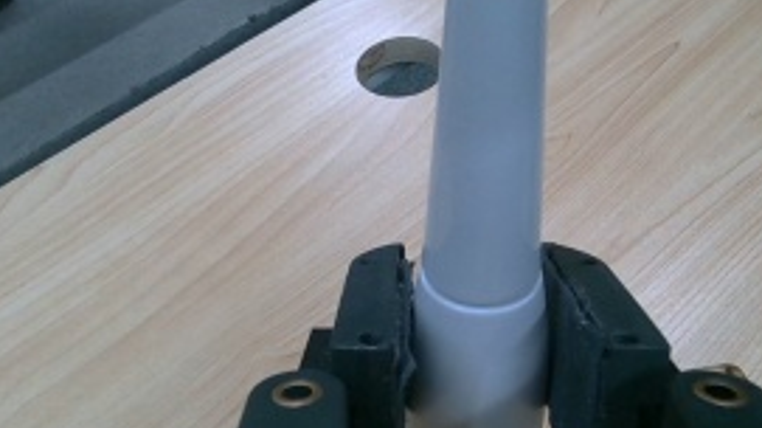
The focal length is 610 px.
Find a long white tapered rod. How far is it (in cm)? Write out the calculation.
Position in the image: (473, 423)
Endpoints: (422, 259), (537, 264)
Apparent size = sqrt((537 - 422)**2 + (264 - 259)**2) = 115 px
Real size ~ 1.7 cm
Distance = focal length * real size / apparent size = 610 * 1.7 / 115 = 9.0 cm
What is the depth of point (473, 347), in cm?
8.9
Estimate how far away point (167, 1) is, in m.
1.44
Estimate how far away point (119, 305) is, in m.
0.26
